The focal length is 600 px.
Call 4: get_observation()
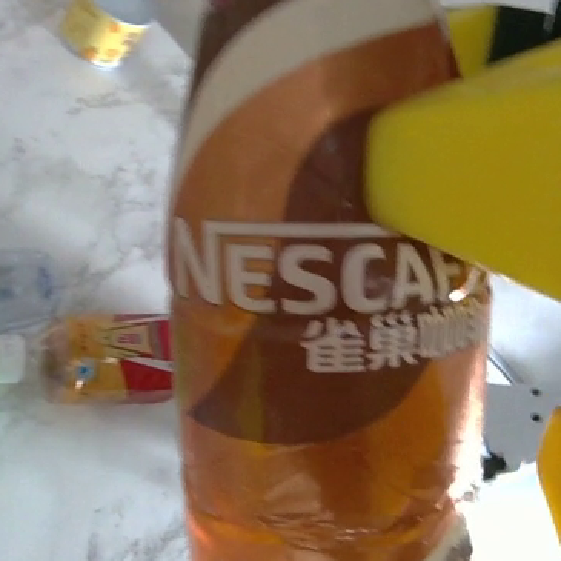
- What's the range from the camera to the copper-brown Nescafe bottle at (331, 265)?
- 85 millimetres
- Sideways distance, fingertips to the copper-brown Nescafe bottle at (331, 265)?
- 10 millimetres right
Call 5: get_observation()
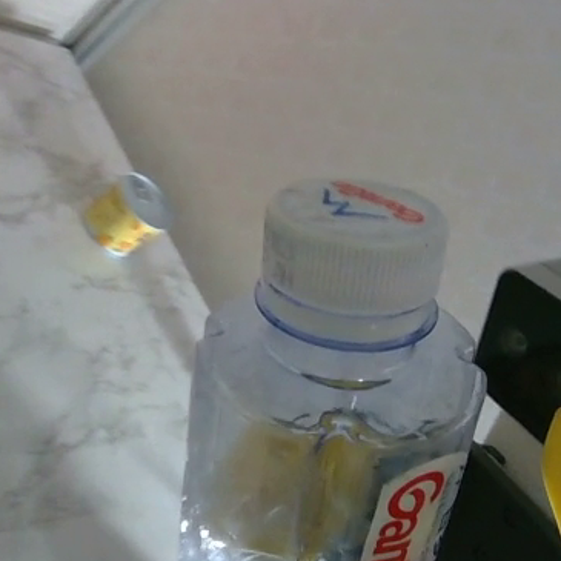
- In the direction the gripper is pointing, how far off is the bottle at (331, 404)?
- 12 millimetres
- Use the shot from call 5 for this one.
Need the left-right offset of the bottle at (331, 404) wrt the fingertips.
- 13 millimetres right
